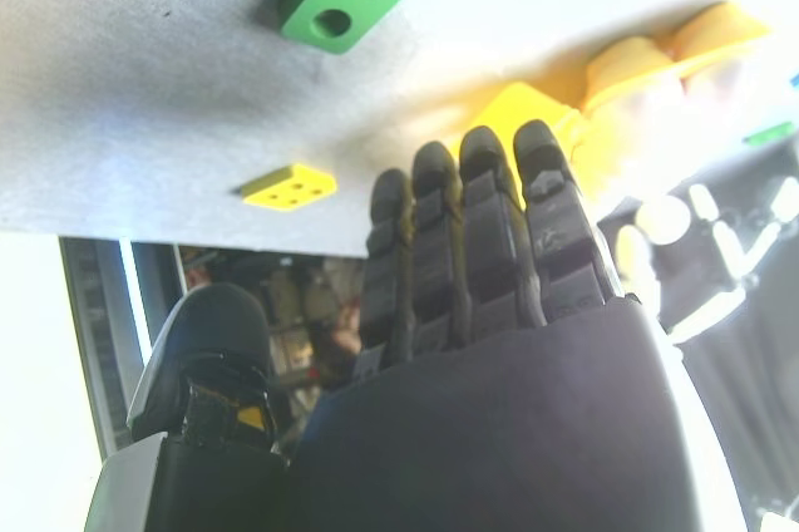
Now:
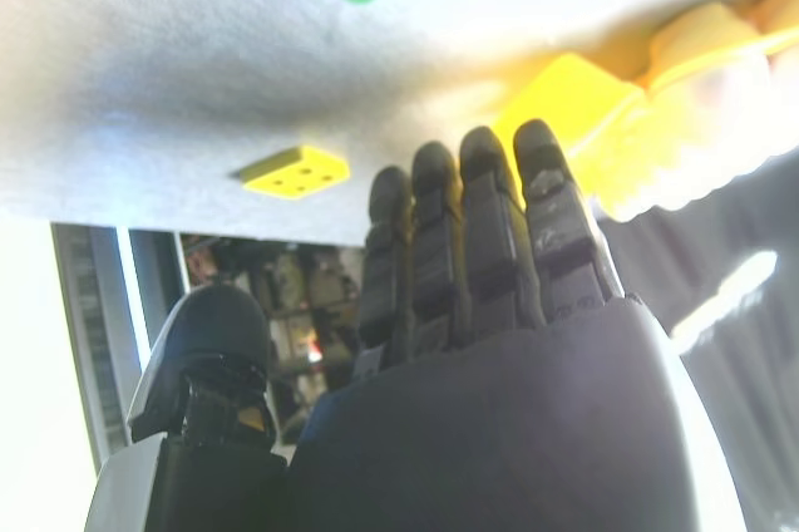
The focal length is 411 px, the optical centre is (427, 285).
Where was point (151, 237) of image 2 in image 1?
[153, 252]
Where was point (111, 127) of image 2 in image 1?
[132, 153]
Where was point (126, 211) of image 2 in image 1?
[138, 225]
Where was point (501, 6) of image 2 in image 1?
[454, 49]
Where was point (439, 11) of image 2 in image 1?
[403, 55]
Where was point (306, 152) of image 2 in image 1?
[298, 169]
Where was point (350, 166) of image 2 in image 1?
[337, 180]
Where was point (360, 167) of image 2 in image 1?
[346, 181]
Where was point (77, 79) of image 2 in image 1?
[110, 116]
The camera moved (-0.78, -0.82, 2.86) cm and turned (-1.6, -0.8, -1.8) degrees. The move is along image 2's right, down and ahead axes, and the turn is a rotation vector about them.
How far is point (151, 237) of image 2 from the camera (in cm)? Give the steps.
Match in image 1: (153, 252)
Lens distortion: small
Without the rotation = (153, 252) rotated by (1.6, 0.8, 1.8) degrees = (162, 232)
Parallax in x = 162 − 151 = 11 px
Pixels from centre = 162 − 427 = -265 px
Depth = (focal length × move right − pixels from centre × move ahead) ÷ parallax = (411 × (-0.78) − (-265) × 2.86) ÷ 11 = (-320.58 − (-757.9)) ÷ 11 = 437.32 ÷ 11 = 39.8 cm
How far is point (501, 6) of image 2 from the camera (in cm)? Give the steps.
Match in image 1: (454, 49)
Lens distortion: small
Without the rotation = (454, 49) rotated by (1.6, 0.8, 1.8) degrees = (468, 34)
Parallax in x = 468 − 501 = -33 px
Pixels from centre = 468 − 427 = 41 px
Depth = (focal length × move right − pixels from centre × move ahead) ÷ parallax = (411 × (-0.78) − 41 × 2.86) ÷ (-33) = (-320.58 − 117.26) ÷ (-33) = -437.84 ÷ (-33) = 13.3 cm
